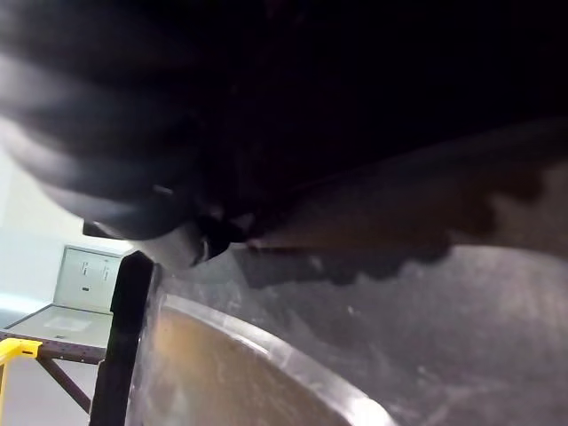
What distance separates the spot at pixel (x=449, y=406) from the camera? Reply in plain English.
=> The spot at pixel (x=449, y=406) has a depth from the camera of 7.3 centimeters.
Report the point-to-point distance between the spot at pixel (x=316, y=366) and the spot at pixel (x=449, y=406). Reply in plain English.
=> The real-world distance between the spot at pixel (x=316, y=366) and the spot at pixel (x=449, y=406) is approximately 4.6 centimeters.
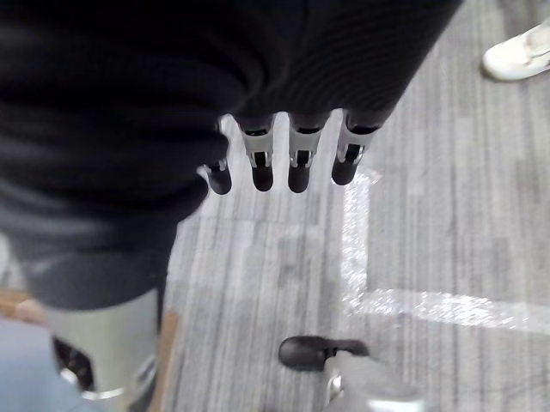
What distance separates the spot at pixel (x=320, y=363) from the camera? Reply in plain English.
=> The spot at pixel (x=320, y=363) has a depth from the camera of 54.1 centimeters.
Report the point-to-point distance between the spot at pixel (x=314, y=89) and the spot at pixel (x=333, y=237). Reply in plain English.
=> The real-world distance between the spot at pixel (x=314, y=89) and the spot at pixel (x=333, y=237) is approximately 58.7 centimeters.
